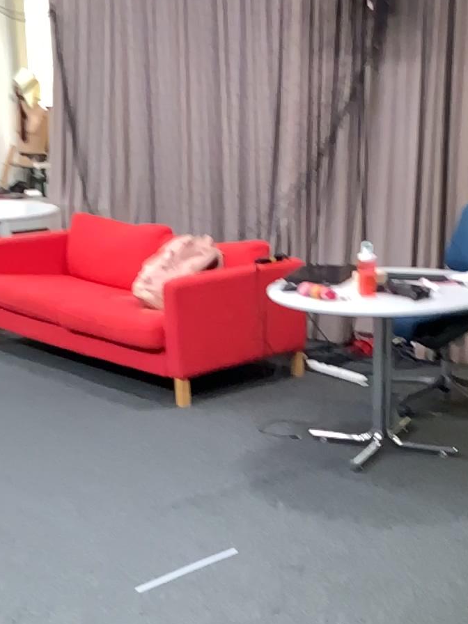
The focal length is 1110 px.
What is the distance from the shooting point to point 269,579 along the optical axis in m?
3.60

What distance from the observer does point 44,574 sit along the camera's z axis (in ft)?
12.1

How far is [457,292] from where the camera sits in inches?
183

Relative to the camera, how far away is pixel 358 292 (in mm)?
4621

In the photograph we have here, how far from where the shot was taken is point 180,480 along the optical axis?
4.54m

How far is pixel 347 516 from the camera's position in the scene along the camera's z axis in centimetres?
411

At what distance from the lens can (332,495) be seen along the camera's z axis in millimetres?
4325
